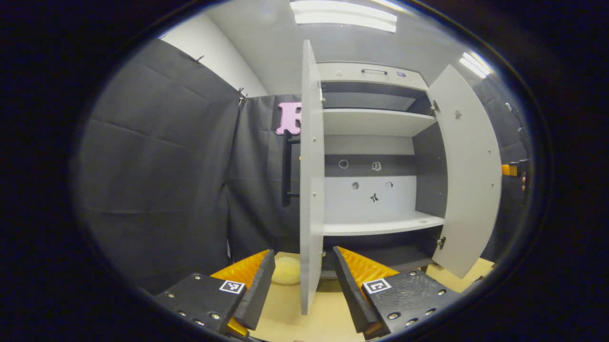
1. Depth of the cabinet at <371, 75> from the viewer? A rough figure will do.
around 48 cm
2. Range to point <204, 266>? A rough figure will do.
around 61 cm
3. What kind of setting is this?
It is an indoor space with dark curtains hung along the side and back, and ceiling lights overhead.
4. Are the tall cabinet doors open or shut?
The tall cabinet doors are standing open.
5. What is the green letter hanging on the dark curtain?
The letter is pink, not green; it looks like an R.
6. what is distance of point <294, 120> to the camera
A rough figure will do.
around 111 cm
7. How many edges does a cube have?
A cube has twelve edges.
